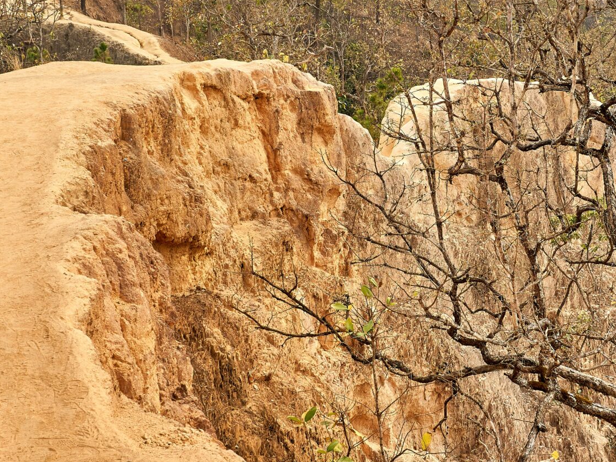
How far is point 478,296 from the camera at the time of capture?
13.3m

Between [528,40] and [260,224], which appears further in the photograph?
[260,224]

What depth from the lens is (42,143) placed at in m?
7.43

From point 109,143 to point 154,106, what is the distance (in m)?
0.91

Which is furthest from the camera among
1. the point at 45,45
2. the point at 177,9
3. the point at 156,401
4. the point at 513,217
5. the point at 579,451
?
the point at 177,9

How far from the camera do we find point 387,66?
28409 millimetres

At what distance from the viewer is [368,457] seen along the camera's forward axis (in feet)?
28.2

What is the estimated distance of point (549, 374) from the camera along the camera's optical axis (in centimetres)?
678

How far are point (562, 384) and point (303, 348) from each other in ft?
20.1

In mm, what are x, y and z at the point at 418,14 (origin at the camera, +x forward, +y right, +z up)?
(8666, 1332, 2605)

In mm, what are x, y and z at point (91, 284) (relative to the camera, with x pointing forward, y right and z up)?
(5608, -1521, -371)

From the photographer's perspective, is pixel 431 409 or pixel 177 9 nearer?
pixel 431 409

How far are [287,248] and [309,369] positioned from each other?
1794 millimetres

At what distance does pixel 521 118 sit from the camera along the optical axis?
36.8 feet

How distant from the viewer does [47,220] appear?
6327mm

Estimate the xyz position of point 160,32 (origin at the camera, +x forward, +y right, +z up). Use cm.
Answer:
(3990, -758, 1050)

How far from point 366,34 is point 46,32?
575 inches

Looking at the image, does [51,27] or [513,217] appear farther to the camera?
[51,27]

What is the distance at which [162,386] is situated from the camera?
6.14 meters

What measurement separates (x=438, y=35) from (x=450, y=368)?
5.18 meters

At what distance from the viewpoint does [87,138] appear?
752 centimetres

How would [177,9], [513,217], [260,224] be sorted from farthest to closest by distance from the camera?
1. [177,9]
2. [260,224]
3. [513,217]

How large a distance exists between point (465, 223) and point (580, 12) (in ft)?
27.8
